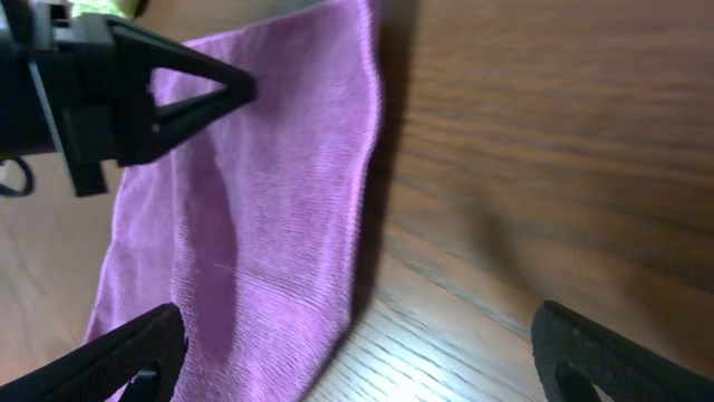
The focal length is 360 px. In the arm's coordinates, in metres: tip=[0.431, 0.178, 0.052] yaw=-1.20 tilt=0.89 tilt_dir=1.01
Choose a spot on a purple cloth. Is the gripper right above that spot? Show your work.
Purple cloth: pixel (237, 212)
Where the gripper would land: (446, 318)
Offset right in the image: about -0.136 m
Offset up in the image: about 0.058 m
Image right, in the arm's axes = (cos(yaw), sin(yaw)) = (cos(-1.20), sin(-1.20)) = (0.362, -0.932)
Image up, in the arm's axes = (-sin(yaw), cos(yaw)) = (0.932, 0.362)
Move = offset right * image right + offset up * image up = -0.136 * (0.362, -0.932) + 0.058 * (0.932, 0.362) = (0.005, 0.148) m
Goal = tip + move = (0.431, 0.178) + (0.005, 0.148) = (0.436, 0.326) m
Distance to move = sqrt(0.005^2 + 0.148^2) = 0.148 m
Lined up (within 0.02 m)? 0.148 >= 0.02, so no
